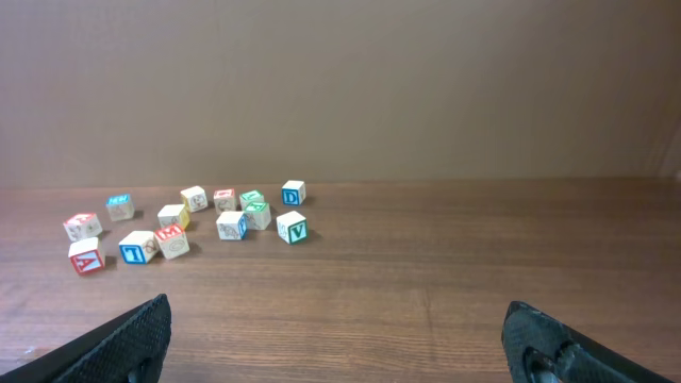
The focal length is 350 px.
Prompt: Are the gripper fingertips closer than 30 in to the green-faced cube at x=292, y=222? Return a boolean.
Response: true

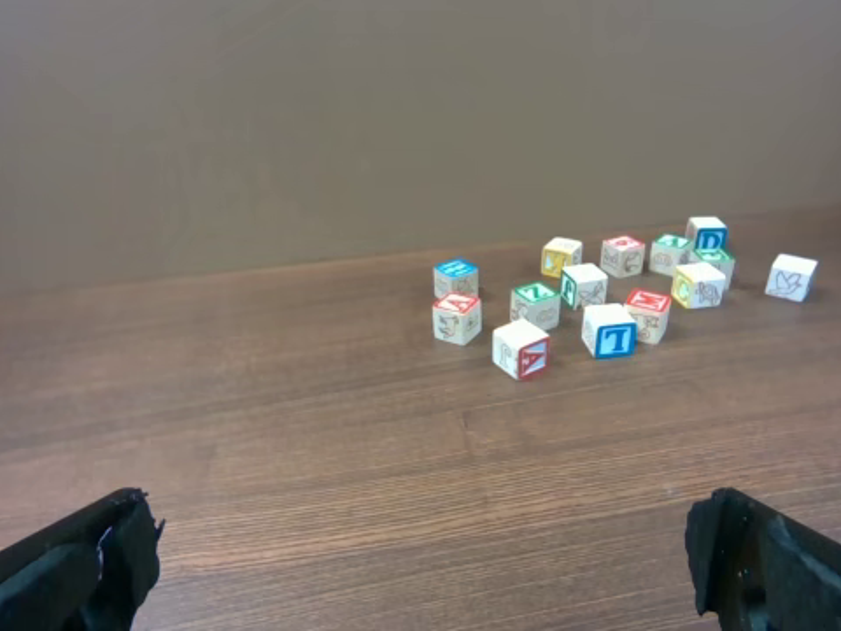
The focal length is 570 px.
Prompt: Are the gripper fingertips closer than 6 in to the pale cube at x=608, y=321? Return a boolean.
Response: false

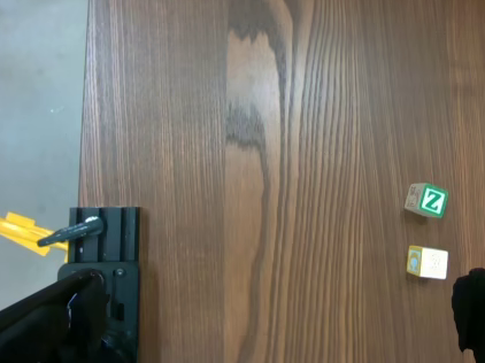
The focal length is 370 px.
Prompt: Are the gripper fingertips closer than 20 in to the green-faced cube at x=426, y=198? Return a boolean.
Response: true

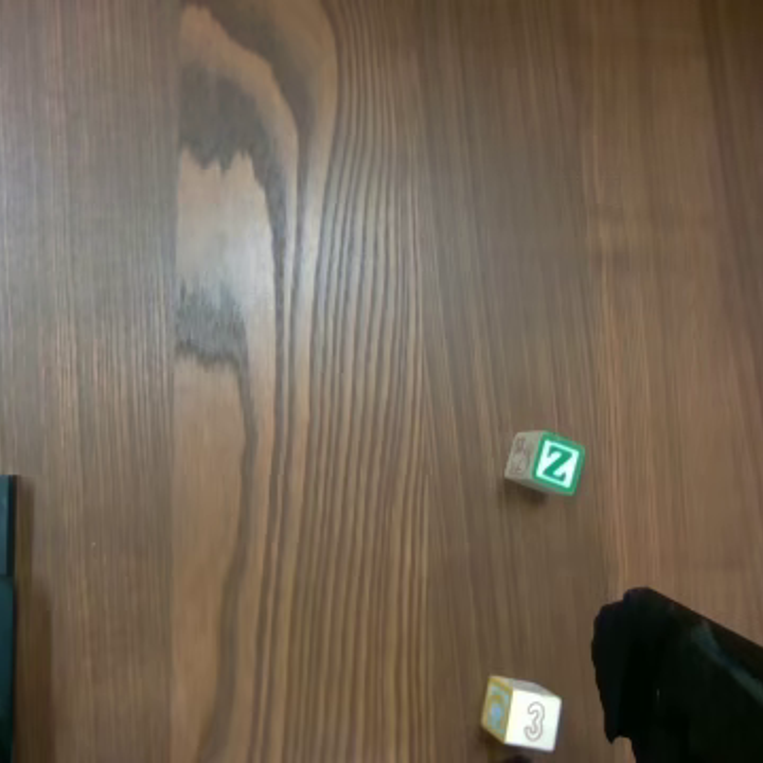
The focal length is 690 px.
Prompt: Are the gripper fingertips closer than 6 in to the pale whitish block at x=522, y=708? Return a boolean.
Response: false

